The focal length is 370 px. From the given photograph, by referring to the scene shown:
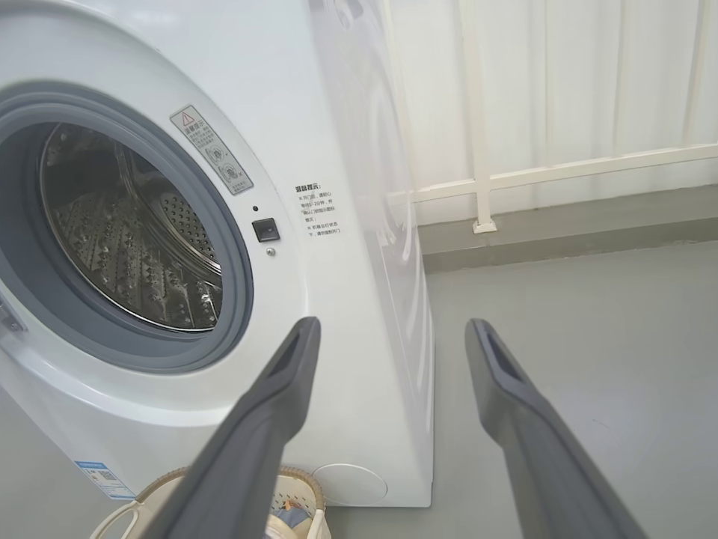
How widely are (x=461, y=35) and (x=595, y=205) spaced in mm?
683

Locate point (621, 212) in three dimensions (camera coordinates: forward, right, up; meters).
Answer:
(1.075, 0.800, 0.173)

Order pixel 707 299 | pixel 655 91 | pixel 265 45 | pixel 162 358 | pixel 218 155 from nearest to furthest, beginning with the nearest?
1. pixel 265 45
2. pixel 218 155
3. pixel 162 358
4. pixel 707 299
5. pixel 655 91

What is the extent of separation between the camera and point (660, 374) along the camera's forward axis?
0.615 metres

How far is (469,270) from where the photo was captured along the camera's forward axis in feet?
3.612

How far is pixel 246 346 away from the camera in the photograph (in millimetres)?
433

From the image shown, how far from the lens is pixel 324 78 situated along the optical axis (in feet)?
0.869

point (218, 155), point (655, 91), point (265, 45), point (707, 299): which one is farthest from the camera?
point (655, 91)

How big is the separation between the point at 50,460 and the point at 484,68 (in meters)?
1.403

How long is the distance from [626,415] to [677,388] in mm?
111

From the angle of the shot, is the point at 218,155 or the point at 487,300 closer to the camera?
the point at 218,155

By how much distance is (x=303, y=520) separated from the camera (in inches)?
18.70

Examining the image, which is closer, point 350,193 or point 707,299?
point 350,193

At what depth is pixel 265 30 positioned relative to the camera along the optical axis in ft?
0.832

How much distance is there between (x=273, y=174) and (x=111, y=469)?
0.583 metres

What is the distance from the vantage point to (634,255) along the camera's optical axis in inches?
38.17

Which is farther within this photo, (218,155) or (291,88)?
(218,155)

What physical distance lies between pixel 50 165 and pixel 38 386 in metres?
0.295

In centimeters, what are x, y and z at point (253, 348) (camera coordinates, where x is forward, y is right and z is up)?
(43.2, -12.0, -9.0)

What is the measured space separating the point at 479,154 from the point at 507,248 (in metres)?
0.279

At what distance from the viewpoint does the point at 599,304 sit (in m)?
0.833

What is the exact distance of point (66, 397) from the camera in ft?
1.675

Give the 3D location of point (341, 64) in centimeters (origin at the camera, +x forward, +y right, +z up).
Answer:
(29.9, -1.4, 16.6)
